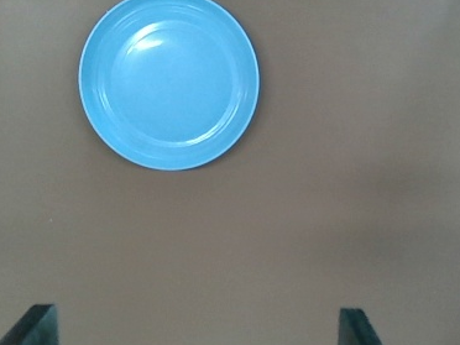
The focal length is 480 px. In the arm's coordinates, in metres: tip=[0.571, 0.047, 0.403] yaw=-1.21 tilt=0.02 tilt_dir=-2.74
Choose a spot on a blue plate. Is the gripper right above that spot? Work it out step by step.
Blue plate: at (170, 68)
Spot straight below the gripper: (221, 153)
Gap right in the picture: about -0.058 m
Gap up in the picture: about 0.096 m
Picture right, in the arm's axes = (cos(yaw), sin(yaw)) = (cos(-1.21), sin(-1.21)) = (0.353, -0.936)
Picture up, in the arm's axes = (-sin(yaw), cos(yaw)) = (0.936, 0.353)
Move = gap right * picture right + gap up * picture up = -0.058 * (0.353, -0.936) + 0.096 * (0.936, 0.353) = (0.069, 0.088) m
Goal = tip + move = (0.571, 0.047) + (0.069, 0.088) = (0.640, 0.135) m
Distance to move = sqrt(0.069^2 + 0.088^2) = 0.112 m
Lined up (within 0.02 m)? 0.112 >= 0.02, so no
